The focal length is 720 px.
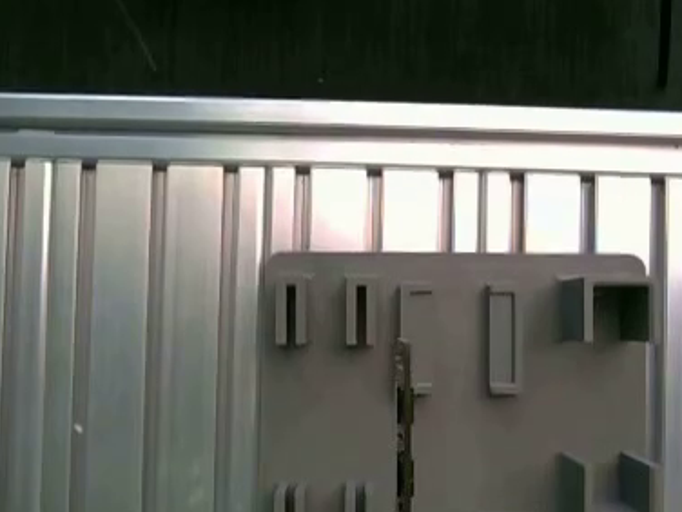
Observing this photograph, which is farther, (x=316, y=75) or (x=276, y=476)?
(x=316, y=75)

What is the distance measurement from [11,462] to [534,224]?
31.4cm

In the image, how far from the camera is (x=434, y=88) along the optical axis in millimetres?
1223

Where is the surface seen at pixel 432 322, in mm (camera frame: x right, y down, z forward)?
(49, 35, 380)

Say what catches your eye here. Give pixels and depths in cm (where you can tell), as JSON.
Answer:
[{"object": "plate", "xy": [541, 400], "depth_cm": 38.2}, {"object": "ram", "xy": [405, 434]}]

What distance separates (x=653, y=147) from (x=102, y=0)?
3.592 feet

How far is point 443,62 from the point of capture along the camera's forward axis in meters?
1.23

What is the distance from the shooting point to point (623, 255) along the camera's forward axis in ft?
1.28

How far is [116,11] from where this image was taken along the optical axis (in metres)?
1.25

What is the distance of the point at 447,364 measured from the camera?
383 mm

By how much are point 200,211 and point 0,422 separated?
6.23 inches

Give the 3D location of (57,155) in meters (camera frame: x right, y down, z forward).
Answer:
(-0.156, -0.055, 0.403)

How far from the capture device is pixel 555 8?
4.052ft

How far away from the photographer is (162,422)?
38.9cm

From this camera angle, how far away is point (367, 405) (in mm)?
383

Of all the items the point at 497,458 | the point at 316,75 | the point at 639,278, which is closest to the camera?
the point at 639,278

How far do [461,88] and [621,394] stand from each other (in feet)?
3.00

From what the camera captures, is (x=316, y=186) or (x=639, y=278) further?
(x=316, y=186)
